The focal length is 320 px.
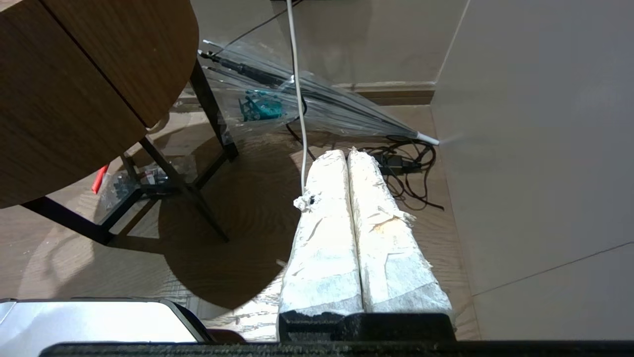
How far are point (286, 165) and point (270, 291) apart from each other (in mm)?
309

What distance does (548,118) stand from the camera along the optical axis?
0.41m

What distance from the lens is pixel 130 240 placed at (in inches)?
29.38

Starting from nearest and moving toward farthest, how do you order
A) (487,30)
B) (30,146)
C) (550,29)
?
(30,146), (550,29), (487,30)

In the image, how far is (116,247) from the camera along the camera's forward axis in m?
0.74

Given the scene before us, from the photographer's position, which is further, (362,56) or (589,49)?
(362,56)

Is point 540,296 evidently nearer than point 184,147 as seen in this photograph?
Yes

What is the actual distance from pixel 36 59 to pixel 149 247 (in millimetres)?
594

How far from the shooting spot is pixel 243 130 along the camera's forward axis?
764 mm

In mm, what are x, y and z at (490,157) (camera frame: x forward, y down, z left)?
(565, -43, -312)

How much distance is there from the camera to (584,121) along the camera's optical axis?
35.5 cm

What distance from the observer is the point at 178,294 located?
691mm

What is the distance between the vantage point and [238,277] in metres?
0.70

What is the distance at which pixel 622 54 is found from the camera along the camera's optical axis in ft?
1.01

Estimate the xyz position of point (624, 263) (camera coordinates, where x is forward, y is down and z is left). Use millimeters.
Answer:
(317, 82, -311)

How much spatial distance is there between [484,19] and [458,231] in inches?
17.17

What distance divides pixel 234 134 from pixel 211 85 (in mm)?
127
